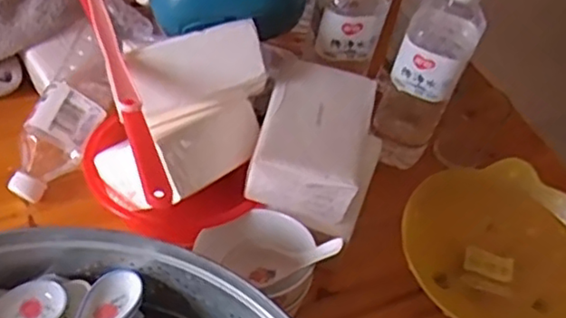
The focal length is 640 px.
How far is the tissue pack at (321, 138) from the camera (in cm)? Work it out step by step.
Opposite edges: (353, 73), (305, 225)
Real size: about 14.2 cm
Size in pixels = sqrt((353 - 305)^2 + (225 - 73)^2) = 159 px
Distance = focal length * real size / size in pixels = 640 * 14.2 / 159 = 57.2 cm
